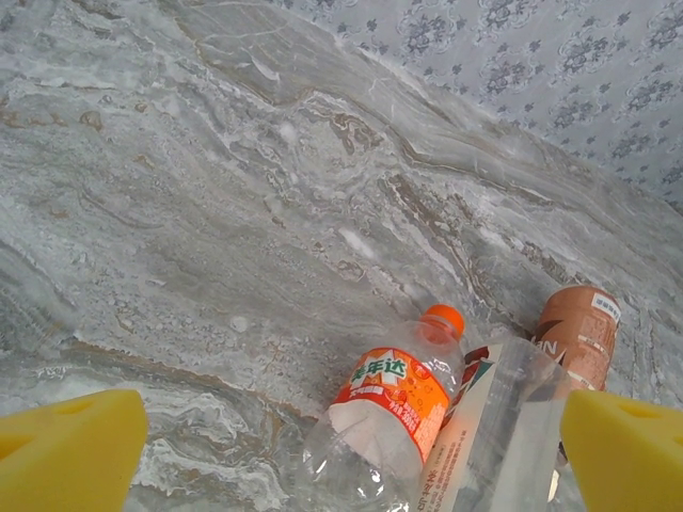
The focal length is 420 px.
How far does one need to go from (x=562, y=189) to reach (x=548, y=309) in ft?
0.76

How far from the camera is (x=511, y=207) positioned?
44.4 centimetres

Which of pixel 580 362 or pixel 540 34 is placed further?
pixel 540 34

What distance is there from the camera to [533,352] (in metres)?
0.26

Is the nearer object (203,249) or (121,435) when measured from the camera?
(121,435)

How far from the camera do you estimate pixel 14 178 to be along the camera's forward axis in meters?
0.24

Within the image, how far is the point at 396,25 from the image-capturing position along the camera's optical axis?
17.96 inches

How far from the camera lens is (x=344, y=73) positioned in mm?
420

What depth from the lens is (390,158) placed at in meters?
0.39

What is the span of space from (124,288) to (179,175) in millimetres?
89

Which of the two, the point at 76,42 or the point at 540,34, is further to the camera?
the point at 540,34

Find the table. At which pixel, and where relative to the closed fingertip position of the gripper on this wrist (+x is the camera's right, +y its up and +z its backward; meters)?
(215,213), offset (-0.090, 0.064, -0.190)

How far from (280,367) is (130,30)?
284 millimetres

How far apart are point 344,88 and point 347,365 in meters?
0.27

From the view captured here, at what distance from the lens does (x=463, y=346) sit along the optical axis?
32.7 centimetres

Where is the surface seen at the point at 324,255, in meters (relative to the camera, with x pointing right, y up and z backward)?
(-0.016, 0.001, -0.307)

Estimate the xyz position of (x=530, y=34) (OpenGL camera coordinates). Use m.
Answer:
(0.203, 0.245, -0.458)

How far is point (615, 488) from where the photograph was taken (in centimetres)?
7.6
